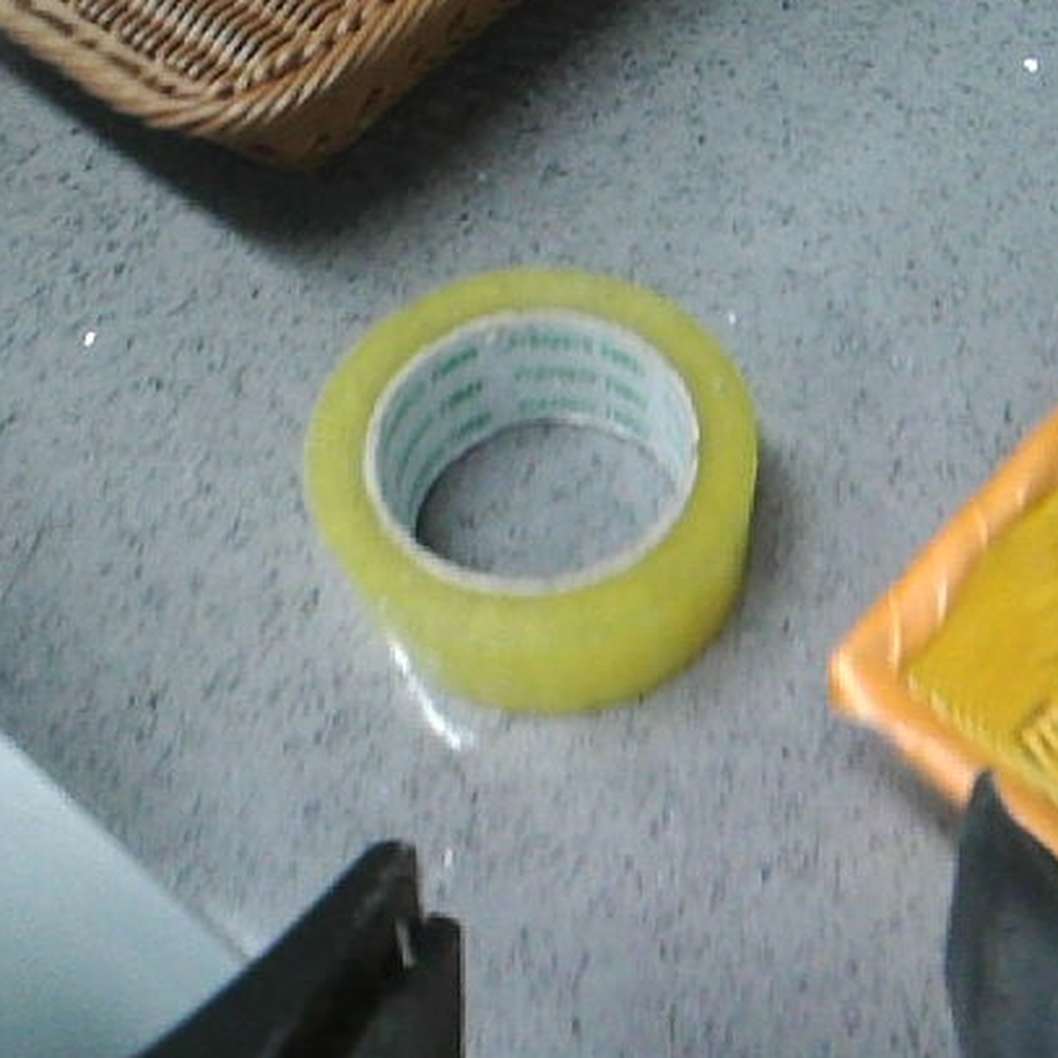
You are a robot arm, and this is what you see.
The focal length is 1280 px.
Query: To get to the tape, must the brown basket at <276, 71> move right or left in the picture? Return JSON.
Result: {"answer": "right"}
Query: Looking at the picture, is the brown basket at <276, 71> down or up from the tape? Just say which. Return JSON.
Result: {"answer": "up"}
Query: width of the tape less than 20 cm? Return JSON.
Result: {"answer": true}
